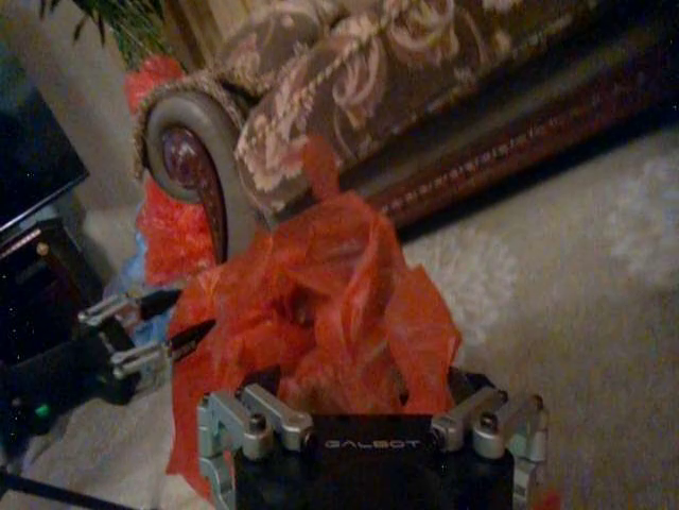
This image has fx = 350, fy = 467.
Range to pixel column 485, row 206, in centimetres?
Somewhere near 95.2 cm.
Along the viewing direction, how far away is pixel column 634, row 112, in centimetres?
Roughly 71.6 cm.
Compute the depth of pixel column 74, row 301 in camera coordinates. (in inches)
72.8 in from the camera.
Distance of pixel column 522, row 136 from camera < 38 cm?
No
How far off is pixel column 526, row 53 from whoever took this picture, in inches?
Estimated at 26.1 in.
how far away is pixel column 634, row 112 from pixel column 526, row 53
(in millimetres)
Estimated: 270 mm.
